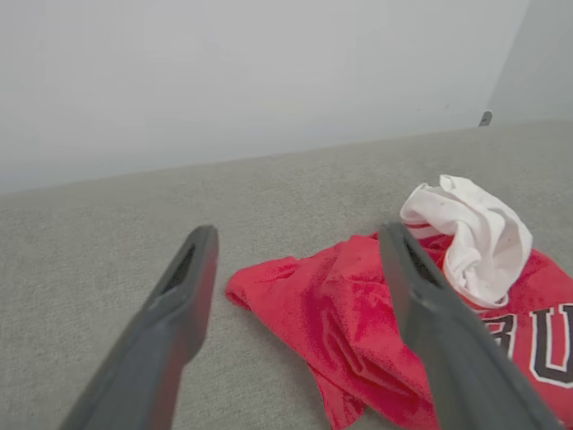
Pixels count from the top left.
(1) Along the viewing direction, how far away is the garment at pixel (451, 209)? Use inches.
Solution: 10.3in.
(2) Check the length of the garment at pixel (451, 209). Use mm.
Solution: 79mm.
